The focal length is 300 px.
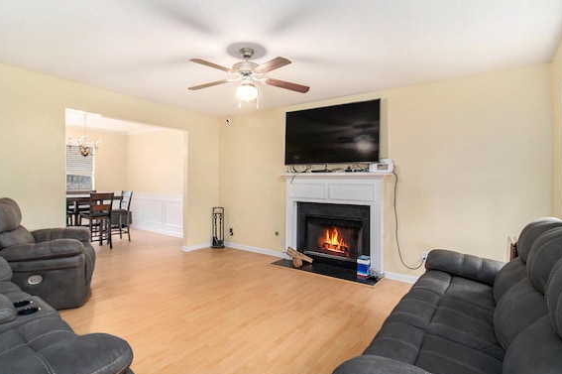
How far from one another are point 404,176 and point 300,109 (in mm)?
1892

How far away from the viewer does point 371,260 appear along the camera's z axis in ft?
13.1

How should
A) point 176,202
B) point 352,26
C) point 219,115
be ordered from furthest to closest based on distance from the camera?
1. point 176,202
2. point 219,115
3. point 352,26

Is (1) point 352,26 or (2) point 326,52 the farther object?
(2) point 326,52

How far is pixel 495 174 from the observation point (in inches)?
130

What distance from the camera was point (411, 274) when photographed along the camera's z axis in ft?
12.5

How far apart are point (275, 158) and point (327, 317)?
9.59ft

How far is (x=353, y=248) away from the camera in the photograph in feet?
14.3

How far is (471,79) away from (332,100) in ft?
5.69

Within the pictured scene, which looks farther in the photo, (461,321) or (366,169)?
(366,169)

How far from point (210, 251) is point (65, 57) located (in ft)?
11.4

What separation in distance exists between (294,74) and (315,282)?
250 centimetres

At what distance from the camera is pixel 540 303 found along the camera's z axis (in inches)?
49.3

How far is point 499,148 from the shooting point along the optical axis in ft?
10.8

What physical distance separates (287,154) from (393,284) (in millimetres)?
2422

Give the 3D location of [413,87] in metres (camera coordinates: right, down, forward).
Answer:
(1.66, -1.24, 3.76)

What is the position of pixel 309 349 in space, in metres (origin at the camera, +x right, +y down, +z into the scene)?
(0.21, 1.20, 2.22)

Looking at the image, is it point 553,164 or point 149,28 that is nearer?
point 149,28

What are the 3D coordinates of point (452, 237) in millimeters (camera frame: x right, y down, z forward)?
(2035, 599, 3561)

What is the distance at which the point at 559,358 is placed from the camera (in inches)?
32.7

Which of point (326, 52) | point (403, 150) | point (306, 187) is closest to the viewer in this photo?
point (326, 52)

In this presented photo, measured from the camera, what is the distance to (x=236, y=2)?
6.74 ft

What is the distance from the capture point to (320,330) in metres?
2.51
